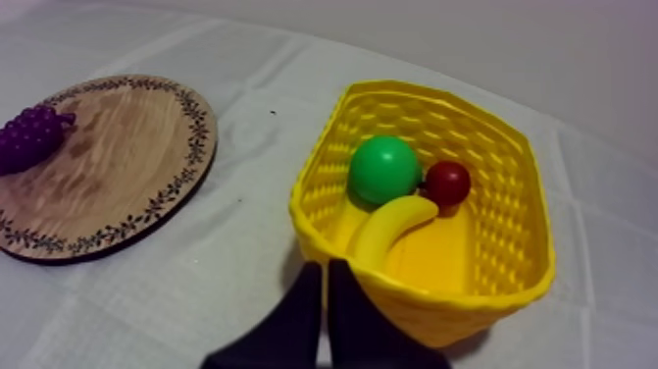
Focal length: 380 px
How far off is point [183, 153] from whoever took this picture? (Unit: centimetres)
About 38.0 cm.
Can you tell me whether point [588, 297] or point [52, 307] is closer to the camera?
Point [52, 307] is in front.
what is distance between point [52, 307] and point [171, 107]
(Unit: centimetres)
roughly 27.9 cm
